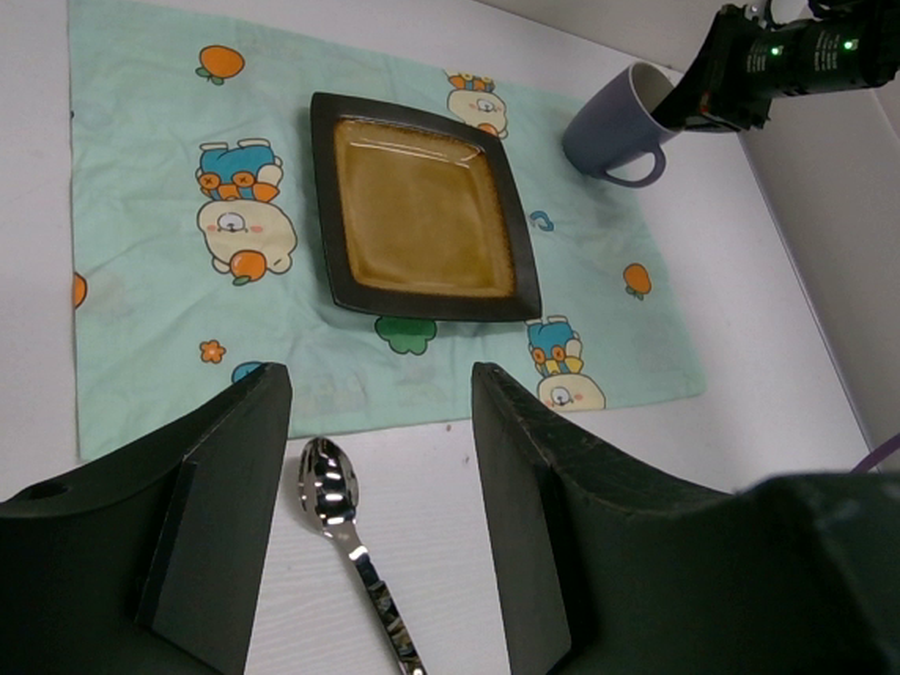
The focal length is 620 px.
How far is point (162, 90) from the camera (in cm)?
46.1
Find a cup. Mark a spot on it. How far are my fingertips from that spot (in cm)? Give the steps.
Where the fingertips would meet: at (376, 373), depth ~ 14.9 cm
Cup: at (614, 131), depth ~ 60.1 cm
Ahead = object depth - fingertip depth = 60.1 - 14.9 = 45.2 cm
Right of the fingertips ~ 21.5 cm
Down from the fingertips ~ -18.8 cm
Straight-line distance = sqrt(ahead**2 + right**2 + down**2) = sqrt(45.2**2 + 21.5**2 + (-18.8)**2) = 53.5 cm
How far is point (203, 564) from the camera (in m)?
0.087
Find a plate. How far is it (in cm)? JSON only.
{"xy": [422, 219], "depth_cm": 52.1}
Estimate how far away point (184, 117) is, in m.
0.460
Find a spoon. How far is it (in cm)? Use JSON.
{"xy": [328, 482], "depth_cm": 37.8}
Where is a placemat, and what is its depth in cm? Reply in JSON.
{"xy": [192, 148], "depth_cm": 45.1}
